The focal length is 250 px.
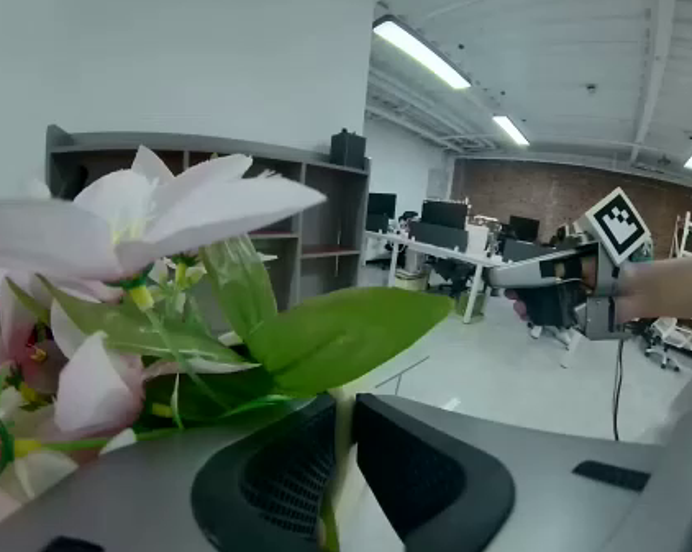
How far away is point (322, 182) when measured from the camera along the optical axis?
861 mm

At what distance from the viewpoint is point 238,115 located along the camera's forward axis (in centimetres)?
62.5

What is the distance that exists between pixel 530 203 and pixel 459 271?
2572 mm

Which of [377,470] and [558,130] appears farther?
[558,130]

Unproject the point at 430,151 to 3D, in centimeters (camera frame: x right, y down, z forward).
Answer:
(177.0, -260.8, 469.6)

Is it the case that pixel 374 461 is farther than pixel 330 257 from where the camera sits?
No

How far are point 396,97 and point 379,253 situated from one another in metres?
2.642

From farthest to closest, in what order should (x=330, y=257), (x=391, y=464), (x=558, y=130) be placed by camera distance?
(x=558, y=130)
(x=330, y=257)
(x=391, y=464)

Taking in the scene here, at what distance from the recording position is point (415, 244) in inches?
115.08

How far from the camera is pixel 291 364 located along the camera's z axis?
0.300 feet

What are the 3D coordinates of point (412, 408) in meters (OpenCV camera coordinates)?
(0.027, 0.054, 0.091)

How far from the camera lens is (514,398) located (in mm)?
1477

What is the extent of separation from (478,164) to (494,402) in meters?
4.935

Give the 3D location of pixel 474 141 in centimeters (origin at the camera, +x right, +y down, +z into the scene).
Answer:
(259.1, -269.9, 427.7)

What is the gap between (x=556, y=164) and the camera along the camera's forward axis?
3514 mm

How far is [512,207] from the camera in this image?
4.295 meters

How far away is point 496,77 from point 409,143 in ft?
7.063

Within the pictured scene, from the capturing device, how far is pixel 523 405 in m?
1.404

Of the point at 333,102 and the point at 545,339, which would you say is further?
the point at 545,339

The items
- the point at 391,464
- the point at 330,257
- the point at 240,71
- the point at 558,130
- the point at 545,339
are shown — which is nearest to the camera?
the point at 391,464

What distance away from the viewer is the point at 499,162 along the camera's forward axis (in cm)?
433.9

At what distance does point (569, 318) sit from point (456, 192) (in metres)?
5.764

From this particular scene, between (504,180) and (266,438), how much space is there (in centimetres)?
569.9
